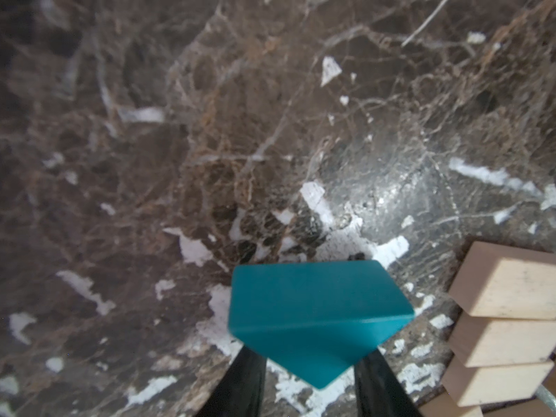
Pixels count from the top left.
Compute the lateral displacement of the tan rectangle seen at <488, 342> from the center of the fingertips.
8.8 cm right
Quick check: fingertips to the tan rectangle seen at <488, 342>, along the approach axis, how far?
1.2 cm
